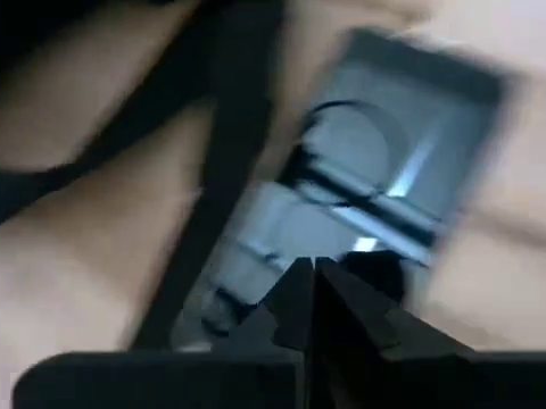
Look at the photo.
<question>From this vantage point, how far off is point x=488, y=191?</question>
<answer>13.9 cm</answer>
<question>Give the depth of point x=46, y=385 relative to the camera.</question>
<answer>3.4 cm</answer>
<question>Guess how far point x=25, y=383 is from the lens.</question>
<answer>3.4 cm</answer>
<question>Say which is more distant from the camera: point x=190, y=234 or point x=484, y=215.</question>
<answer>point x=190, y=234</answer>
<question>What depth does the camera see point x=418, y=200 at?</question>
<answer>14.5 cm</answer>
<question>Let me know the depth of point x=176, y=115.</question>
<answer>18.2 cm</answer>
